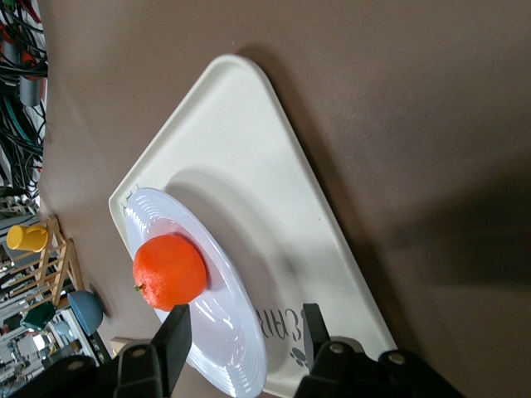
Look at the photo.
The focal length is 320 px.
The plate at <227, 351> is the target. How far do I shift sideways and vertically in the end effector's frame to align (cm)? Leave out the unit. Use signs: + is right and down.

-2.6, 10.3

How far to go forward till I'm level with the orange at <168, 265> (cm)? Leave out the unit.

11.5

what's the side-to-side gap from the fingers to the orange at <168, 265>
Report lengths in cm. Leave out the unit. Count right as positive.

-7.4

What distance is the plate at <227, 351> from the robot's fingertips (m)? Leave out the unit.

0.172

